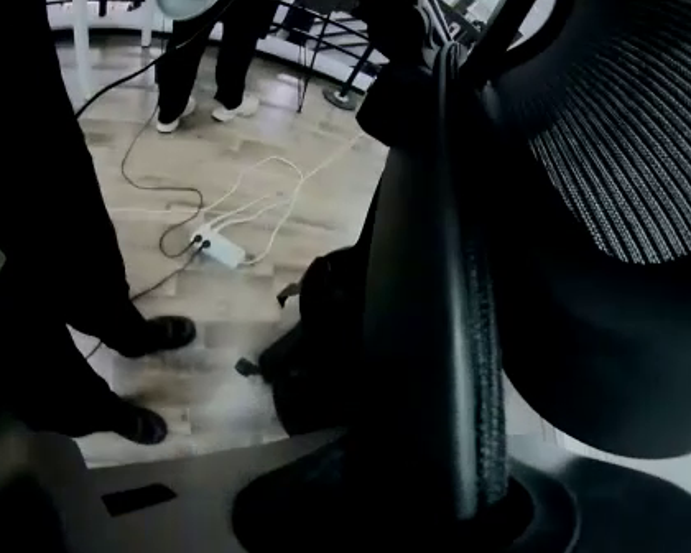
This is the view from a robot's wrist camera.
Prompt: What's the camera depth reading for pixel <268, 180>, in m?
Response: 1.27 metres

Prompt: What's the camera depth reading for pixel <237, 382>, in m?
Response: 0.83 metres

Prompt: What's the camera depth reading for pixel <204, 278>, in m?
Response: 0.95 metres

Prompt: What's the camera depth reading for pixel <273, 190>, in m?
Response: 1.25 metres

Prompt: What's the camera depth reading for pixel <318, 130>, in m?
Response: 1.59 metres

